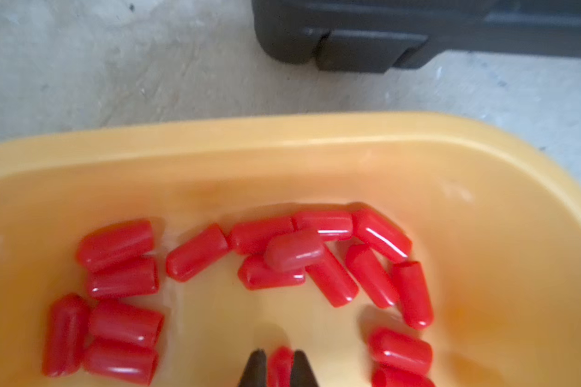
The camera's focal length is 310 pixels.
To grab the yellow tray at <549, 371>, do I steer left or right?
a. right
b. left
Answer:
a
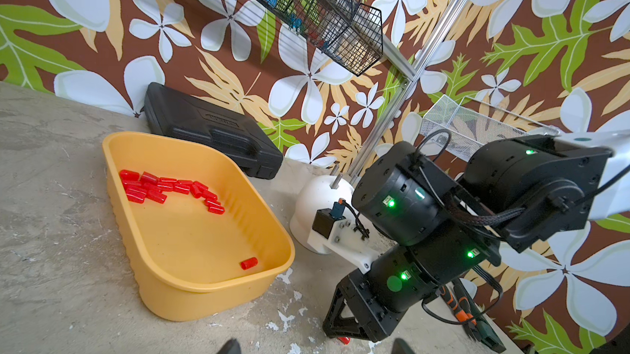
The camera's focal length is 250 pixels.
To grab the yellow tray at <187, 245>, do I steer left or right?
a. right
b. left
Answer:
b
